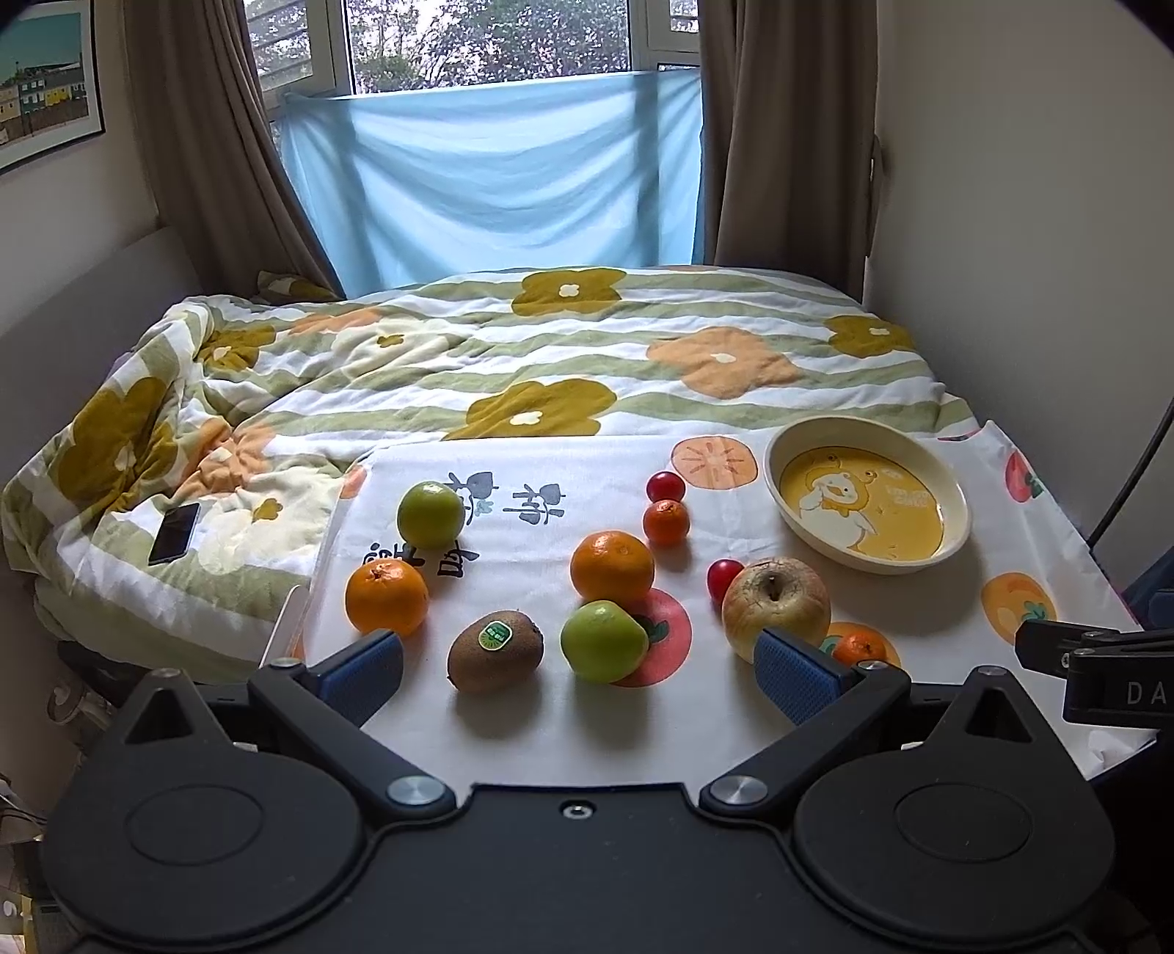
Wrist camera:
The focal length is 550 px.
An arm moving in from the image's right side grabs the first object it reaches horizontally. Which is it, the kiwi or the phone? the kiwi
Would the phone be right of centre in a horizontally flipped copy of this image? yes
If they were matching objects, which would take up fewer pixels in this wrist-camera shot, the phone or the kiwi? the phone
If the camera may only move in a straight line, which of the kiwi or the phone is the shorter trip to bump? the kiwi
